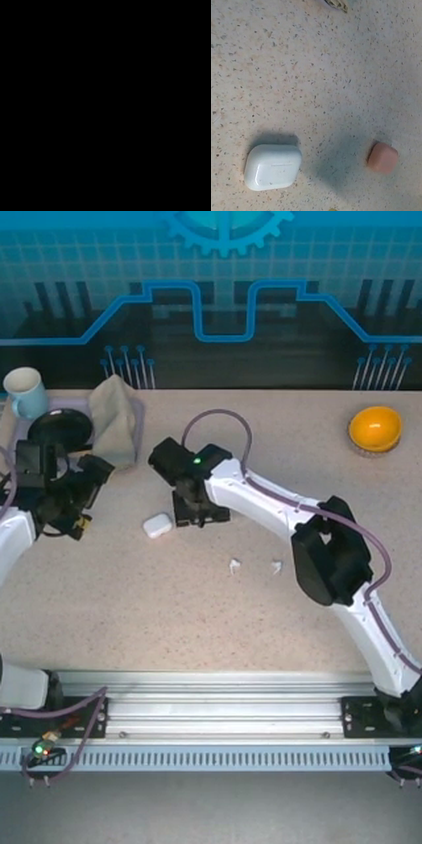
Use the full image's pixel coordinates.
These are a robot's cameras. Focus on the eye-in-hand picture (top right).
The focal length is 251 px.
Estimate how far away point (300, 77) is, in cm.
25.3
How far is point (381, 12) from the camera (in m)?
0.311
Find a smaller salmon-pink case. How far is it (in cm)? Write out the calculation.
Position in the image: (382, 158)
Edges: (377, 171), (388, 144)
Span in pixels = sqrt((388 - 377)**2 + (171 - 144)**2) = 29 px
Physical span ~ 4.2 cm
Depth = focal length * physical span / span in pixels = 251 * 4.2 / 29 = 36.4 cm
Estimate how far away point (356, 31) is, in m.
0.291
